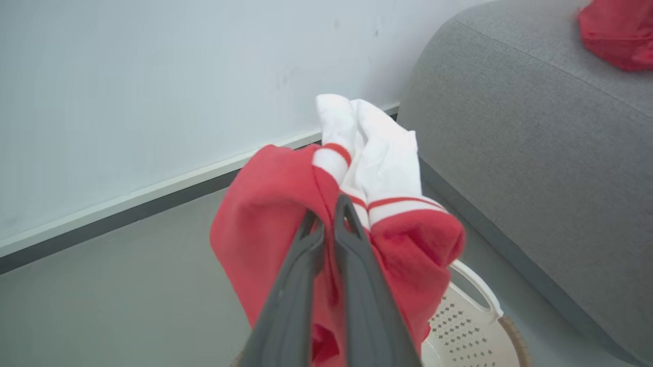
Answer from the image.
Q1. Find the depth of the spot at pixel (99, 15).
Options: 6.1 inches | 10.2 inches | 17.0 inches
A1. 10.2 inches

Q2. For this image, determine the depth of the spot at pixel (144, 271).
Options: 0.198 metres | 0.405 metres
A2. 0.405 metres

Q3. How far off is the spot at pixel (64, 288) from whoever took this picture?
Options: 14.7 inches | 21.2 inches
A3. 14.7 inches

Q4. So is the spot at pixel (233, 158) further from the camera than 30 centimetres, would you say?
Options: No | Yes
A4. Yes

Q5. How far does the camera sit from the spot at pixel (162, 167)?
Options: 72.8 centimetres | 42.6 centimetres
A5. 42.6 centimetres

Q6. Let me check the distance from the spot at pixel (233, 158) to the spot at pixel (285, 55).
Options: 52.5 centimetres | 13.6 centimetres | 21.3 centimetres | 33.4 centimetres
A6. 21.3 centimetres

